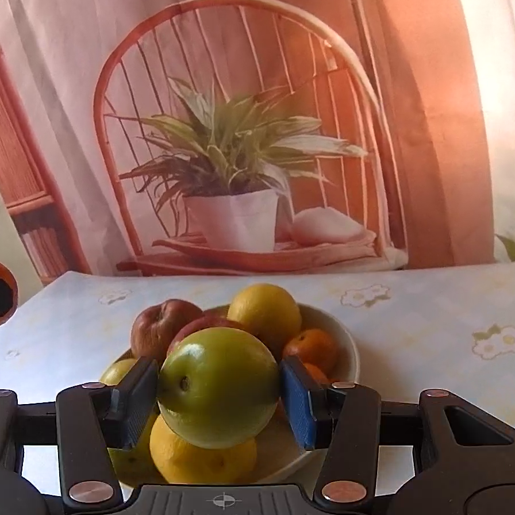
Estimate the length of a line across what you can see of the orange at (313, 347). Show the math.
Actual size ≈ 3.3 cm
Edges: (291, 339), (337, 357)
Size in pixels = sqrt((337 - 291)^2 + (357 - 339)^2) = 49 px
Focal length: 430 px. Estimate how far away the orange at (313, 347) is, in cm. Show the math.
Distance = focal length * actual size / size in pixels = 430 * 3.3 / 49 = 29.0 cm
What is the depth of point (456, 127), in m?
0.385
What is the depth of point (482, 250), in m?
0.437
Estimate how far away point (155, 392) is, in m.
0.133
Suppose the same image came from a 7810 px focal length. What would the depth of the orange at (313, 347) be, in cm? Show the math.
Distance = focal length * actual size / size in pixels = 7810 * 3.3 / 49 = 526.0 cm
